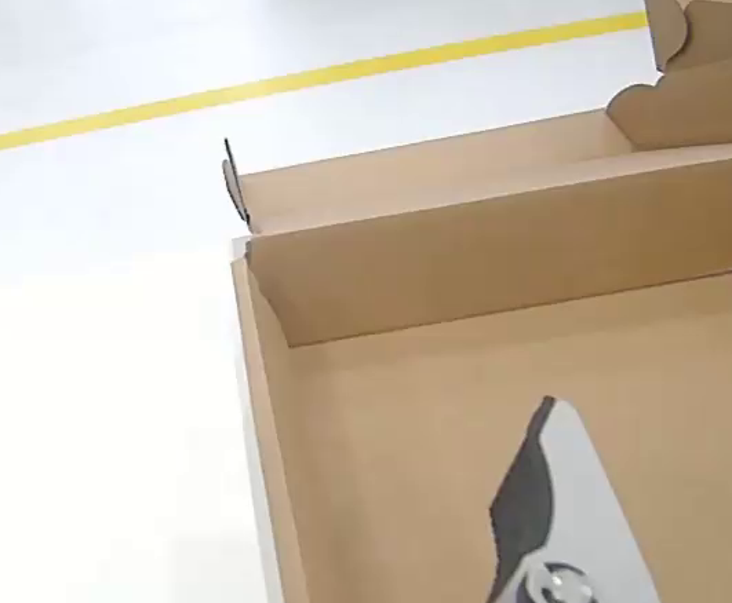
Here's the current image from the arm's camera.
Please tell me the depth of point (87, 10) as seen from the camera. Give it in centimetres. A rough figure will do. 252 cm
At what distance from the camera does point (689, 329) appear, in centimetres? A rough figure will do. 37 cm
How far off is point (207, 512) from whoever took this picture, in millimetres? 298 mm
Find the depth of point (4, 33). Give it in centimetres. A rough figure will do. 244 cm
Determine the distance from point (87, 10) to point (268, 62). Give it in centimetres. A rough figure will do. 96 cm
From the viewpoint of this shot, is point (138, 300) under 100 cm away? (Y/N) Y
